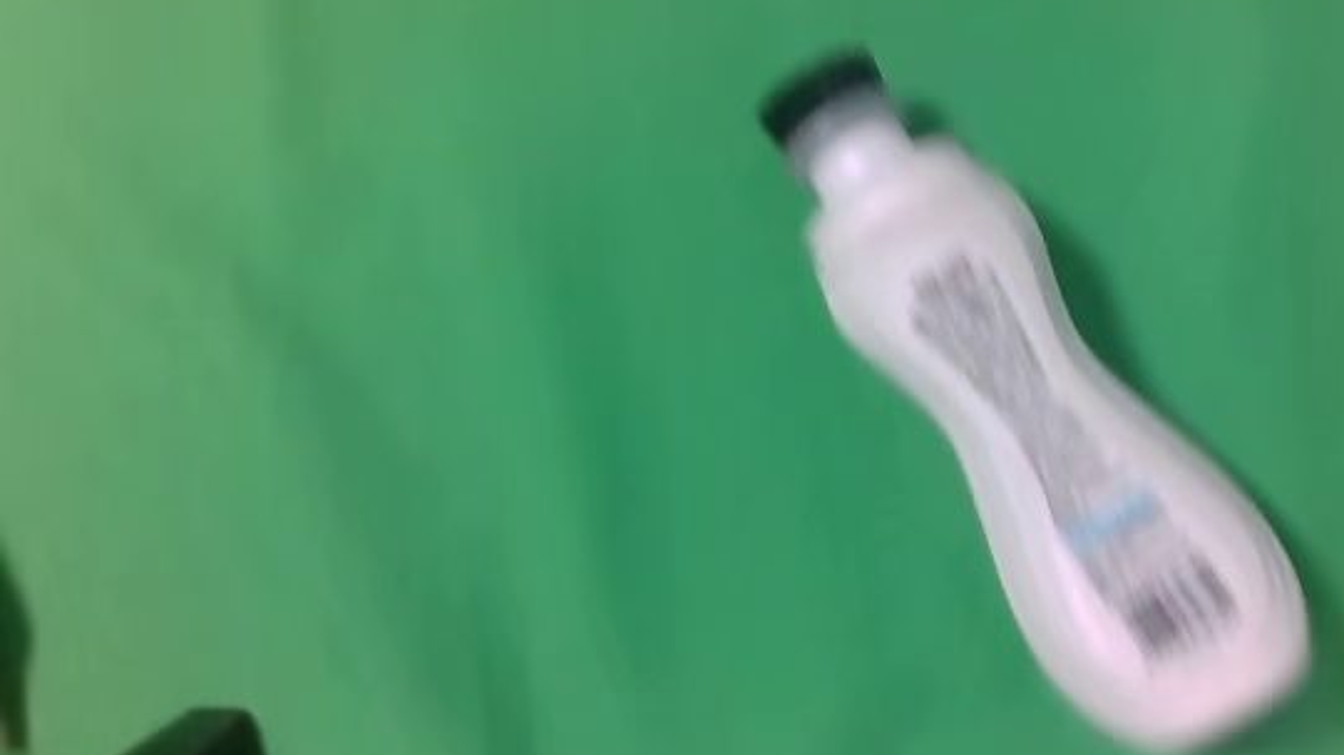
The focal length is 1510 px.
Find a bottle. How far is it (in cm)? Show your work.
Position in the image: (1151, 584)
Edge pixels: (806, 73), (1241, 726)
Span in pixels = √((1241 − 806)² + (726 − 73)²) = 785 px
True span ≈ 15.2 cm
Depth = focal length × true span ÷ span in pixels = 1510 × 15.2 ÷ 785 = 29.2 cm
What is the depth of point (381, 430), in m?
0.329
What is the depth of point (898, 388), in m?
0.318
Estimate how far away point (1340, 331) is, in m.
0.309
